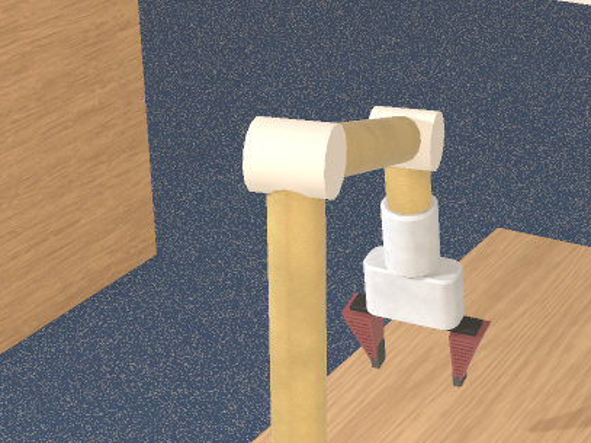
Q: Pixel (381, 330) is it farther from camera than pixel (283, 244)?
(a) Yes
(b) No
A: a
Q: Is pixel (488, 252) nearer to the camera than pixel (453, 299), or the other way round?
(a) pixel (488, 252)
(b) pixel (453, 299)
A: b
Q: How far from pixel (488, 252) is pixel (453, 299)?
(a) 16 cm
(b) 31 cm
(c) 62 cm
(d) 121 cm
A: c
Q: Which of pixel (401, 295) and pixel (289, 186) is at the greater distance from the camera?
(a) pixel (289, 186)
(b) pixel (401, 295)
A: b
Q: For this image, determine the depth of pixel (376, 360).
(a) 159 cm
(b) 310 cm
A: a
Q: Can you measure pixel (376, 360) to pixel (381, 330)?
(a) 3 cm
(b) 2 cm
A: a
